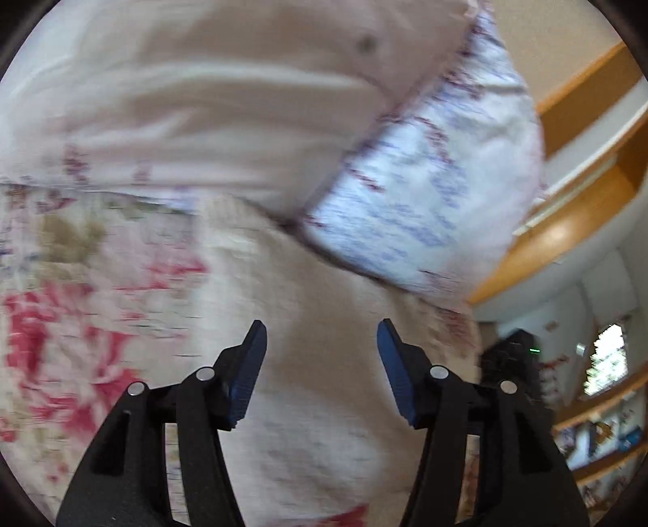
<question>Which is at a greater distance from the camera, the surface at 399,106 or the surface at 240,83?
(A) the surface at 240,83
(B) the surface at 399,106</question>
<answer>B</answer>
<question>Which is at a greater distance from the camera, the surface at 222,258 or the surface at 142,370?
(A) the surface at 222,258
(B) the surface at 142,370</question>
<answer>A</answer>
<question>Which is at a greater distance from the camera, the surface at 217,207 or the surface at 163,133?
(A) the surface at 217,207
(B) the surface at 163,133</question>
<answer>A</answer>
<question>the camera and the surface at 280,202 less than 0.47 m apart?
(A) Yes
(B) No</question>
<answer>A</answer>
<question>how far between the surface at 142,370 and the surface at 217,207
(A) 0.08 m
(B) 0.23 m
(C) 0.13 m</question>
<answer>C</answer>
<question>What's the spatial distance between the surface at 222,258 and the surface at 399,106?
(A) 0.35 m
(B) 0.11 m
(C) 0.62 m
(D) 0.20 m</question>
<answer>D</answer>
